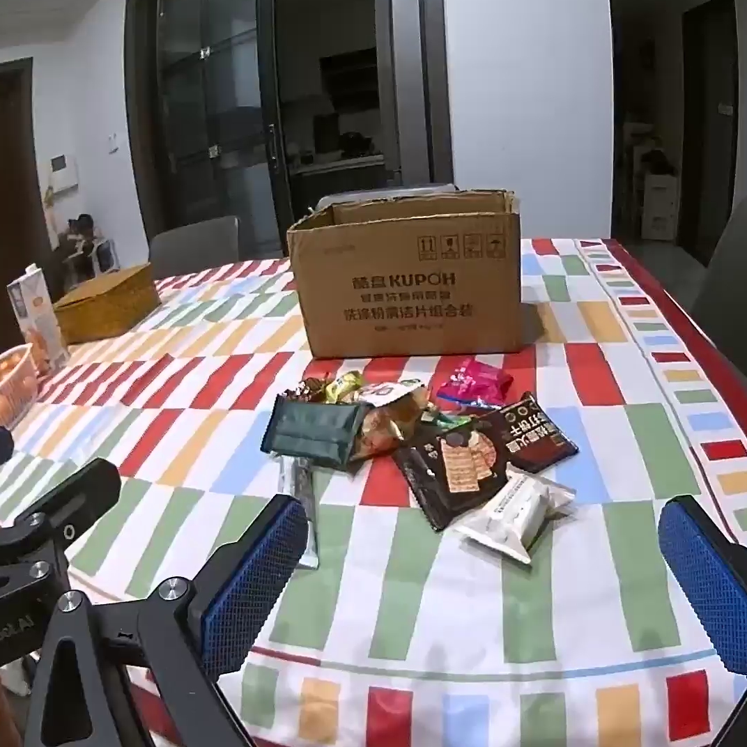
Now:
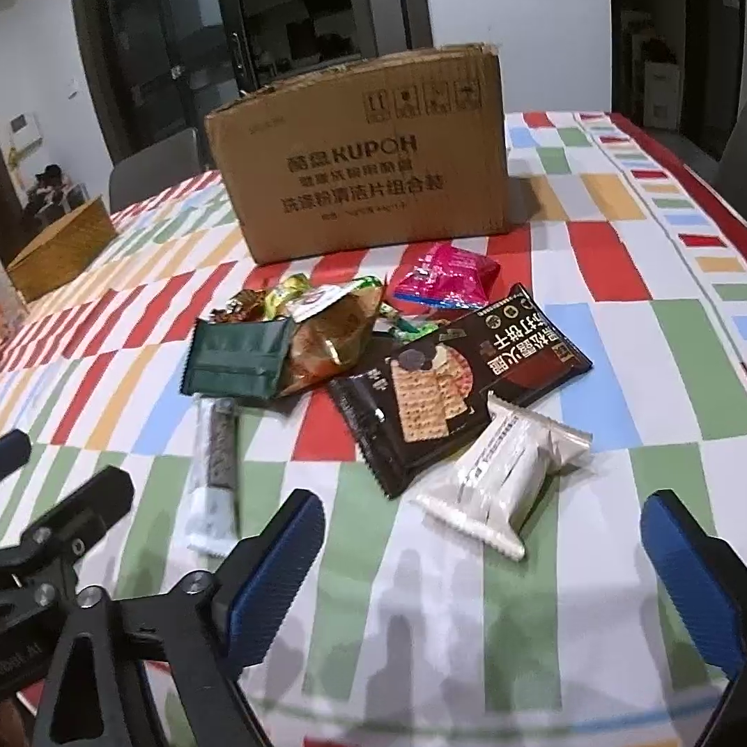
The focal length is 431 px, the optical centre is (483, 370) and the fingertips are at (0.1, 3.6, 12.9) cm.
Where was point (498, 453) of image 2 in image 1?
[514, 498]
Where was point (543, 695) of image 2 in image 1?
[543, 653]
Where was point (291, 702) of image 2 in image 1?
[360, 663]
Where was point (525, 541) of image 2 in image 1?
[531, 556]
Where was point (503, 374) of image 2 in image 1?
[516, 452]
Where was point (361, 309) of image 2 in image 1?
[416, 403]
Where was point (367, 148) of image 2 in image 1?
[417, 278]
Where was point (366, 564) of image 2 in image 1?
[419, 573]
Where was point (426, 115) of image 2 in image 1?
[464, 258]
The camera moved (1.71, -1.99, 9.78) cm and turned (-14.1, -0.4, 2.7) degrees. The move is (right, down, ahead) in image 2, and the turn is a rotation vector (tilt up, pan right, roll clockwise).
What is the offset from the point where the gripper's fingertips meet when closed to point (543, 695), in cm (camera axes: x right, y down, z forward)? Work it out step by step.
Match in image 1: (543, 653)
Lens distortion: too large to triangulate
Depth ≈ 12.0 cm
Right of the camera ≈ 2.1 cm
Down from the camera ≈ 11.5 cm
From the fingertips = (right, down, depth) - fingertips = (2.1, 11.5, 12.0) - (0.1, 3.6, 12.9) = (2.0, 7.9, -0.9) cm
Between the fingers? no
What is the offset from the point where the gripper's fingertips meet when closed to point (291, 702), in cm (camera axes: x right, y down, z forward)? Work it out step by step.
Match in image 1: (360, 663)
Lens distortion: too large to triangulate
Depth ≈ 11.9 cm
Right of the camera ≈ -7.5 cm
Down from the camera ≈ 13.1 cm
From the fingertips = (right, down, depth) - fingertips = (-7.5, 13.1, 11.9) - (0.1, 3.6, 12.9) = (-7.6, 9.5, -1.0) cm
Between the fingers? no
